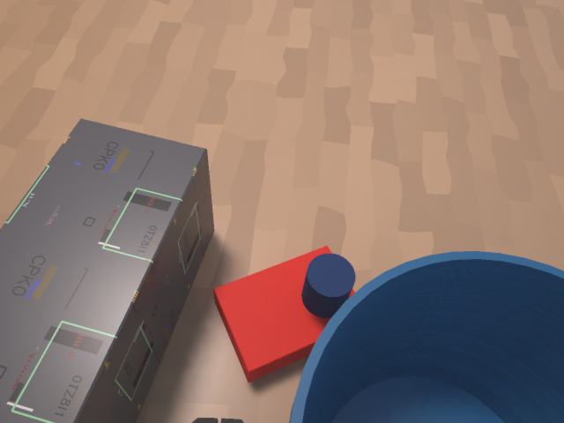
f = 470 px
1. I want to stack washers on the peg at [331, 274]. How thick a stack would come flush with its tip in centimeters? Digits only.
2.7
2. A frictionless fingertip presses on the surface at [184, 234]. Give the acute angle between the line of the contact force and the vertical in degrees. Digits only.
90
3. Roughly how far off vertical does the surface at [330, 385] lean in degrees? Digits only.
14
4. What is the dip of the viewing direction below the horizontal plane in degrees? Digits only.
55
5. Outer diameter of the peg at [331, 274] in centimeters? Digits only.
2.6
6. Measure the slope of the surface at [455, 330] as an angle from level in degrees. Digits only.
78
